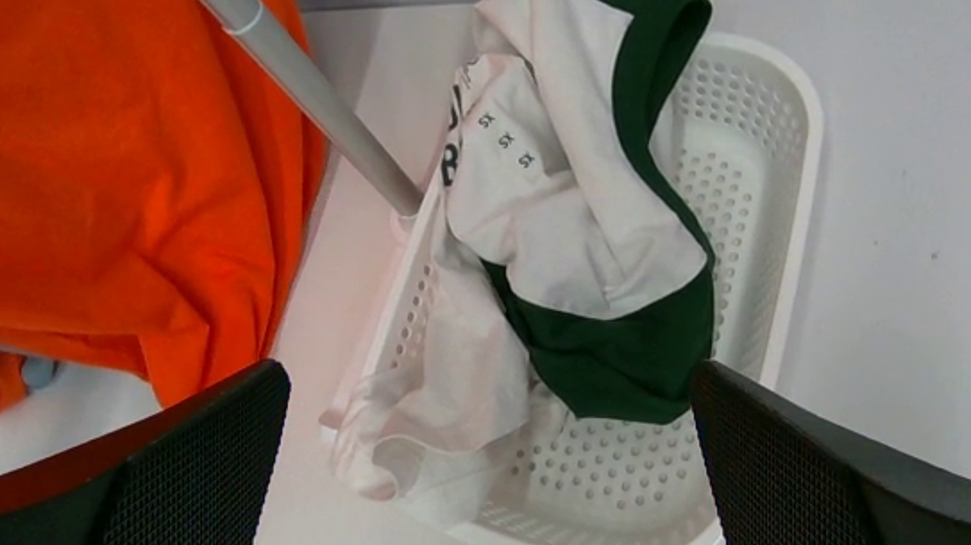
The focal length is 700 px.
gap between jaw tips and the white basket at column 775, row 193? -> 39.6 centimeters.
